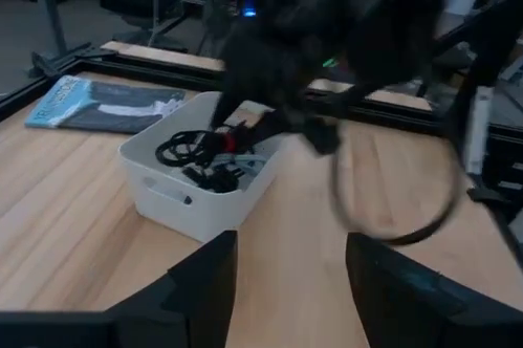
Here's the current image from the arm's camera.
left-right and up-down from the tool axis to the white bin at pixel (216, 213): 6 cm left, then 8 cm down
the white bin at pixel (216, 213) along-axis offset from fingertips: 21 cm
